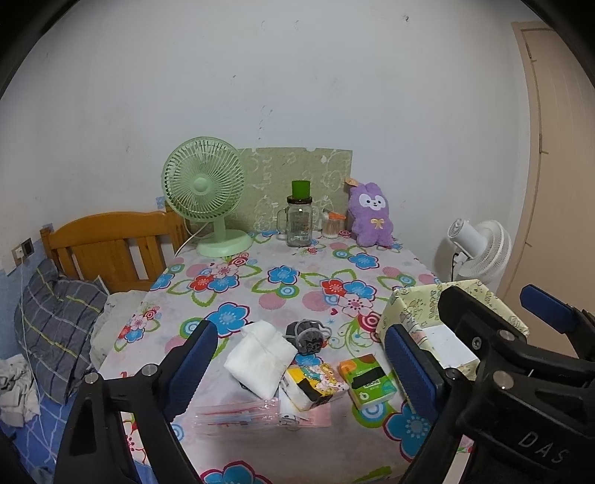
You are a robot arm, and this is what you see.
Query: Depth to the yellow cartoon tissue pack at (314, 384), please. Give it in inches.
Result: 9.3 in
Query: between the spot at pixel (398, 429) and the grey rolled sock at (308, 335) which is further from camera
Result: the grey rolled sock at (308, 335)
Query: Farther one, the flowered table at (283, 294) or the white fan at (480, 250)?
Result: the white fan
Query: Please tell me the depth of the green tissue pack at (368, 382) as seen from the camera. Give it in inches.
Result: 9.8 in
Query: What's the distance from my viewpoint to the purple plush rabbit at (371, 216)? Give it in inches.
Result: 25.9 in
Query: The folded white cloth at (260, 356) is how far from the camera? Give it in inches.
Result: 10.0 in
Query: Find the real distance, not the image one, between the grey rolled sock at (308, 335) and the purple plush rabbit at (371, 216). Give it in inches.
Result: 18.4 in
